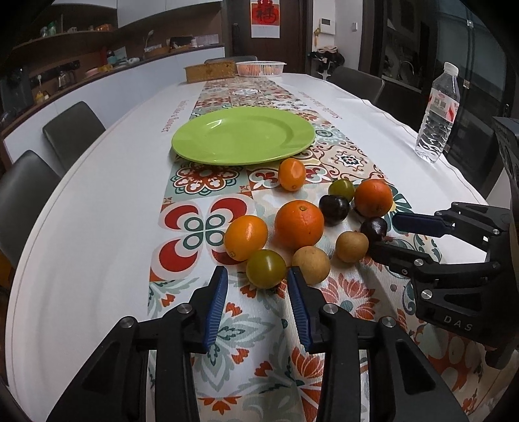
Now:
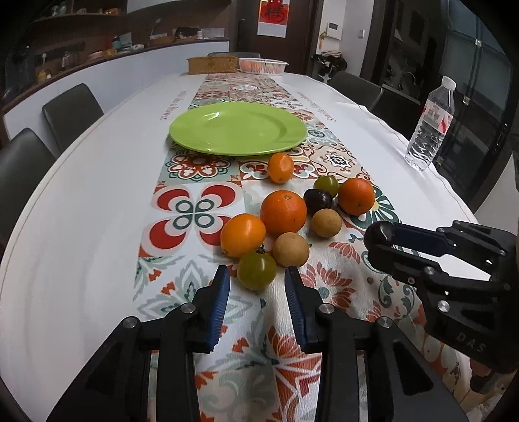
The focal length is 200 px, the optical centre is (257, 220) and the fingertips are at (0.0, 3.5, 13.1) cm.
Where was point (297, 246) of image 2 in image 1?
[319, 260]
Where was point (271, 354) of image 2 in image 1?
[296, 375]
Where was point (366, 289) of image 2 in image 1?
[390, 297]
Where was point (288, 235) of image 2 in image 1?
[307, 250]
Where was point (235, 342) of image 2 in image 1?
[257, 366]
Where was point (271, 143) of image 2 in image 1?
[279, 148]
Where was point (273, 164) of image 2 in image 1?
[284, 171]
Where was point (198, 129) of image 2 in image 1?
[201, 139]
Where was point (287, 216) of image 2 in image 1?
[303, 228]
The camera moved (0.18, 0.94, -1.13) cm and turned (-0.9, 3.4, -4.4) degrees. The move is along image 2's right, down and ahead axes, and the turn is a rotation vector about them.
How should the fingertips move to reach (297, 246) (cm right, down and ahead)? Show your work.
Same point in image 1: (319, 260)
Lens distortion: too large to triangulate
Depth by eye: about 14.4 cm
Right of the camera = (x - centre x) * depth / focal length = (297 - 257) * 14.4 / 200 = 2.9 cm
Down from the camera = (y - centre y) * depth / focal length = (246 - 220) * 14.4 / 200 = 1.9 cm
From the fingertips = (right, down, depth) - fingertips = (2.9, 1.9, 14.4) - (0.0, 3.5, 13.1) = (2.9, -1.6, 1.3) cm
Is that point where the fingertips would close? no
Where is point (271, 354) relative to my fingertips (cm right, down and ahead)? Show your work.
Same point in image 1: (296, 375)
Lens distortion: too large to triangulate
Depth by eye: about 11.1 cm
Right of the camera: about 1.0 cm
Down from the camera: about 8.9 cm
From the fingertips = (right, down, depth) - fingertips = (1.0, 8.9, 11.1) - (0.0, 3.5, 13.1) = (1.0, 5.4, -2.0) cm
Is that point where the fingertips would close? no
